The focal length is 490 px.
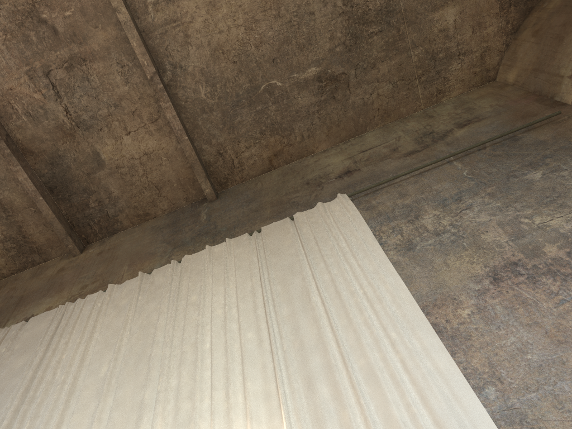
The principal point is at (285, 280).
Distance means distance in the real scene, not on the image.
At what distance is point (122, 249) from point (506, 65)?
8583 millimetres

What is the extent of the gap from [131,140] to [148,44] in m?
1.84

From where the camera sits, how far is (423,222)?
6.72 metres

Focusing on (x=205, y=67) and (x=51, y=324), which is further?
(x=205, y=67)

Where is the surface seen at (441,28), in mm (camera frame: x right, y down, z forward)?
(3027, -4905, 9551)

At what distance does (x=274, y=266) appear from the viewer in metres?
6.87

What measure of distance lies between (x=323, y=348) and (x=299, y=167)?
591 cm

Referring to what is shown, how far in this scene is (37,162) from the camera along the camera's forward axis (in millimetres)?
9886

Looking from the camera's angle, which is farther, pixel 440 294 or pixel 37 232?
pixel 37 232

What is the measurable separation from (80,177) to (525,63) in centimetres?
903

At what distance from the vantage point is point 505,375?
14.0 ft

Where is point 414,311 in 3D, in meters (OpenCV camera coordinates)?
(1.34, 0.32, 5.11)

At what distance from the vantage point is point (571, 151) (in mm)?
6847

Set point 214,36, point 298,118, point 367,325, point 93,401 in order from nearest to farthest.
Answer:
point 367,325 < point 93,401 < point 214,36 < point 298,118

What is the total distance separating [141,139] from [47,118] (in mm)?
1757

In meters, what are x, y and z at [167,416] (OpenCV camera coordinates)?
(-1.25, 1.43, 5.17)

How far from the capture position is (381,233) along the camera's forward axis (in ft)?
22.6

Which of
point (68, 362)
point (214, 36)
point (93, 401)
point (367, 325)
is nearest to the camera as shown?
point (367, 325)

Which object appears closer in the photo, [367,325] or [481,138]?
[367,325]

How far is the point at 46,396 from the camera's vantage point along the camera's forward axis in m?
6.29

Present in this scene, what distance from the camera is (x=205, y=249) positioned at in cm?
804

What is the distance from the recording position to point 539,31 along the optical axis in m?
9.10

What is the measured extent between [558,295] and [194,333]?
13.4ft
